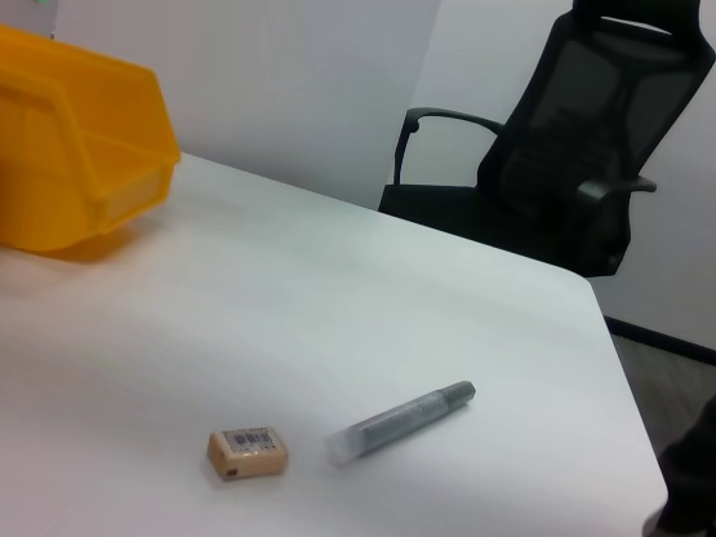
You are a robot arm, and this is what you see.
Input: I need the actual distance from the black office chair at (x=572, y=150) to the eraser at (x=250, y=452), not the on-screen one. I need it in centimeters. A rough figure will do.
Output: Close to 200 centimeters.
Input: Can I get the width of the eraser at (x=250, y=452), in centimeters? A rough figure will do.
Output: Somewhere near 2 centimeters.
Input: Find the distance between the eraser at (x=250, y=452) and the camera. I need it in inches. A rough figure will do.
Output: Estimated at 14 inches.
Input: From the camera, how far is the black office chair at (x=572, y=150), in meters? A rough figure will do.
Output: Depth: 2.19 meters.
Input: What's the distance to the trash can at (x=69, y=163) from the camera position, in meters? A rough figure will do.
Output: The trash can at (x=69, y=163) sits about 0.49 meters away.
